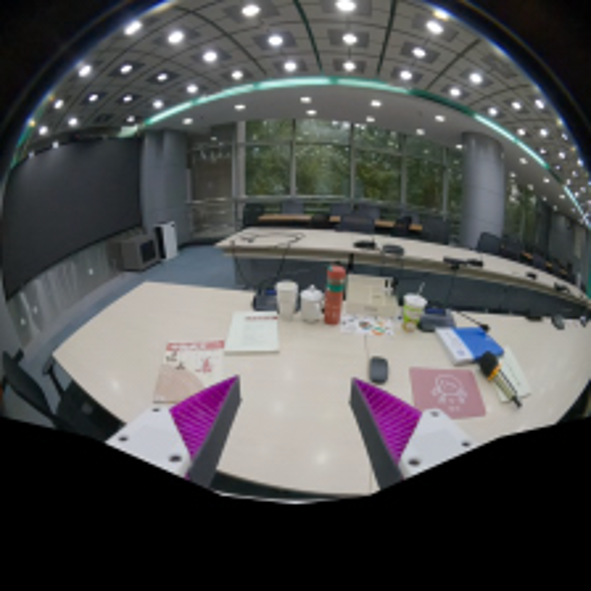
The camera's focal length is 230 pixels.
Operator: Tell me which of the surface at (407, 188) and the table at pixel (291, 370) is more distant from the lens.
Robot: The surface at (407, 188) lies farther out.
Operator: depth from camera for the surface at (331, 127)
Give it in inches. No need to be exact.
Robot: I'd say 171 in.
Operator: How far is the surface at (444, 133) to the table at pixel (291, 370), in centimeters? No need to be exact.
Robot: Roughly 564 cm.
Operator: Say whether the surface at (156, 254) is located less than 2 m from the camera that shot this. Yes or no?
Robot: no
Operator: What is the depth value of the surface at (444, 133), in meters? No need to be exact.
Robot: Looks like 3.24 m.
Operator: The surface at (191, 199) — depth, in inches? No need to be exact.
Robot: The camera is 203 in from the surface at (191, 199).
